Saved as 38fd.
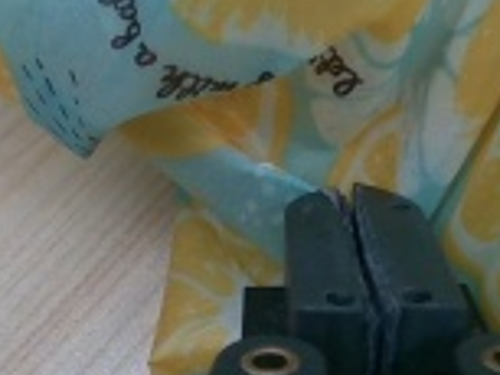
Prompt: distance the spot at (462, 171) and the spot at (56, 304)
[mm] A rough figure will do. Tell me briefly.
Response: Estimated: 76 millimeters.

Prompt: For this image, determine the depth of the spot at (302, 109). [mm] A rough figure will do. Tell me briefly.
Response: About 117 millimeters from the camera.

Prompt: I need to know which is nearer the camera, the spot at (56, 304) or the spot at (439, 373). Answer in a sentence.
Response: The spot at (439, 373) is nearer the lens.

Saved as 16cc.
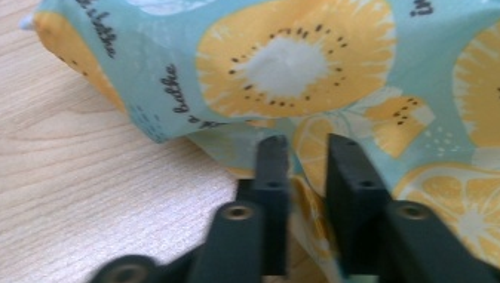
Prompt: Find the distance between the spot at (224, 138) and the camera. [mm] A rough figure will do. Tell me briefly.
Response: 118 millimeters.

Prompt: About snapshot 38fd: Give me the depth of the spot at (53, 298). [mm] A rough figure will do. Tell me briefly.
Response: 132 millimeters, roughly.

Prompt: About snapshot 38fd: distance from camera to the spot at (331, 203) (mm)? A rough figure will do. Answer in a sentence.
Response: Its depth is about 108 millimeters.

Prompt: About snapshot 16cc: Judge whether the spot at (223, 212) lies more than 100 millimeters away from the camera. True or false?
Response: false

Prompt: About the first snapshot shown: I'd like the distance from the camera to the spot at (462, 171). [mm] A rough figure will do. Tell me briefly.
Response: Close to 103 millimeters.

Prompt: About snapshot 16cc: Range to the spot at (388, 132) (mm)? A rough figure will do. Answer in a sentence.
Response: I'd estimate 124 millimeters.

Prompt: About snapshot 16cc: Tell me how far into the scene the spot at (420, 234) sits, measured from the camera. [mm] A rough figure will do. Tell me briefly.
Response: 61 millimeters.

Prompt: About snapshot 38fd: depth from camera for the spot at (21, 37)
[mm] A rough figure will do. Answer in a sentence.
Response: It's roughly 119 millimeters from the lens.

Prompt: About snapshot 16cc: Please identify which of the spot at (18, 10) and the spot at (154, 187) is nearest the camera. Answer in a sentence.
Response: The spot at (154, 187) is in front.

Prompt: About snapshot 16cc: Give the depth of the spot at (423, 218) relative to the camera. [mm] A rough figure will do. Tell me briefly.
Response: 66 millimeters, roughly.

